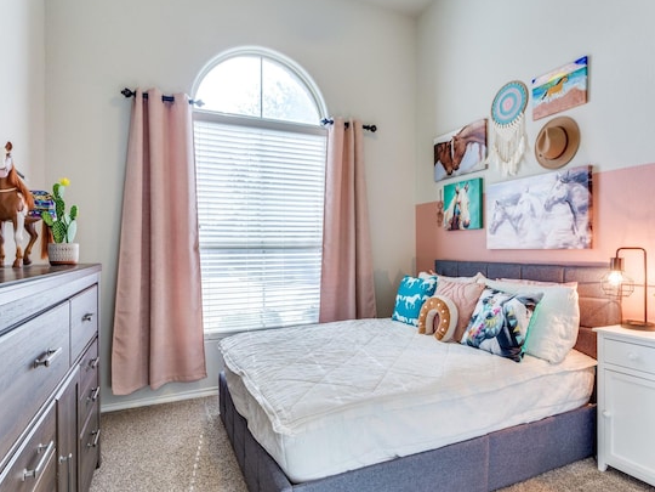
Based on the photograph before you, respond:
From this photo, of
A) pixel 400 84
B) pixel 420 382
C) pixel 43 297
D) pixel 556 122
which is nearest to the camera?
pixel 43 297

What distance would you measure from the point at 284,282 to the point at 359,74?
214 centimetres

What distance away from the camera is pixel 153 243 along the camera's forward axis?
108 inches

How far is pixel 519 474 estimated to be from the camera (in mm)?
1813

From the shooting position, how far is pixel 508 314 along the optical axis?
206 cm

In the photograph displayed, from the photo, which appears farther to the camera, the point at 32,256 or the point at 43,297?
the point at 32,256

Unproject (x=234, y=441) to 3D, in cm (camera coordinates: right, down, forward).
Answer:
(-52, 108, 203)

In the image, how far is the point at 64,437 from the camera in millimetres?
1300

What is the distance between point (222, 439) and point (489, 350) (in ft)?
5.58

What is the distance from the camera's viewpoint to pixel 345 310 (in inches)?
133

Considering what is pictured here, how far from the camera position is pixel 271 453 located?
1.42 meters

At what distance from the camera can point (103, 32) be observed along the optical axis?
274cm

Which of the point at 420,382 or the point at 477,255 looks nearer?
the point at 420,382

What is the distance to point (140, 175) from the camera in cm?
272

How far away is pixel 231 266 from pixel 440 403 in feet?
6.92

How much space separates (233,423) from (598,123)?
2.79 metres

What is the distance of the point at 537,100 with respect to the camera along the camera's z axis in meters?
2.61

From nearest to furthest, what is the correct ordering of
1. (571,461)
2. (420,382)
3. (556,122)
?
1. (420,382)
2. (571,461)
3. (556,122)

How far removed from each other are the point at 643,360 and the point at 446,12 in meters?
3.21

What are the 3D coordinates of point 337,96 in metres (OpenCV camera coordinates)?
(0.10, -1.42, 3.50)

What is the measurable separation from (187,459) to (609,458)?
226 cm

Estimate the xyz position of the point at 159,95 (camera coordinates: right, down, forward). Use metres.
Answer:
(-1.27, -1.13, 2.76)

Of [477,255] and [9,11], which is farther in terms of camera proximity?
[477,255]
